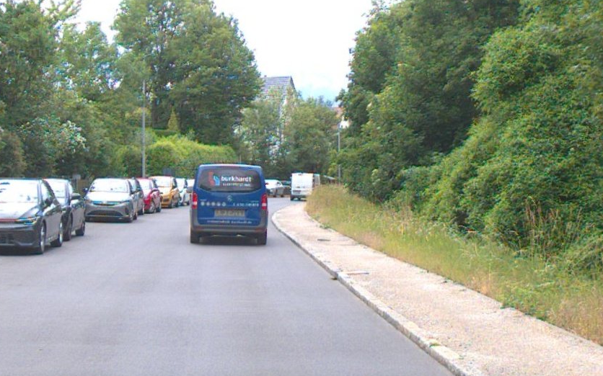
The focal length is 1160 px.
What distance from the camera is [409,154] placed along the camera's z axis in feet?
132

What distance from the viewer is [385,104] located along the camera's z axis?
42076mm

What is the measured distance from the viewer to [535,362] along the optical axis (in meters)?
9.82

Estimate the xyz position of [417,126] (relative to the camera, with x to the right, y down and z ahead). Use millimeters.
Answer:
(3883, -1974, 39410)

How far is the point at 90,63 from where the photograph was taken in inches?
2459

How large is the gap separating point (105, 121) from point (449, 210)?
3443 cm

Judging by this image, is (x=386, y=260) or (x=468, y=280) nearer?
(x=468, y=280)

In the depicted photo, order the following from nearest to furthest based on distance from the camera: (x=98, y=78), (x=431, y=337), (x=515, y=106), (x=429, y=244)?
(x=431, y=337), (x=429, y=244), (x=515, y=106), (x=98, y=78)

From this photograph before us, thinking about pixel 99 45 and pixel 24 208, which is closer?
pixel 24 208

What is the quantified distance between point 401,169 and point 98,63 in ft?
89.6

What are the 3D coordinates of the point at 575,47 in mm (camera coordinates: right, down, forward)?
(3908, -1915, 16798)

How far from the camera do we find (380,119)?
41988 millimetres

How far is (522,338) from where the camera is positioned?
444 inches

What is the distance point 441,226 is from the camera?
23927mm

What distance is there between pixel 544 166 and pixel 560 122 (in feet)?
4.65

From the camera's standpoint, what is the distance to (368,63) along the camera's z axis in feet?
156

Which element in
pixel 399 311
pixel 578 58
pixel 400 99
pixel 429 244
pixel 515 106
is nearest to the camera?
pixel 399 311

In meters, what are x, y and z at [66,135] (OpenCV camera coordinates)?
(-9.88, -2.09, 48.61)

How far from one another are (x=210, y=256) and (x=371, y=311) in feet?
32.4

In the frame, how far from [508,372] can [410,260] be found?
12.1 m

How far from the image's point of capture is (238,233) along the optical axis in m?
26.9

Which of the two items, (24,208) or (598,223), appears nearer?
(24,208)

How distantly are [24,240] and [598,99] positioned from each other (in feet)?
38.9
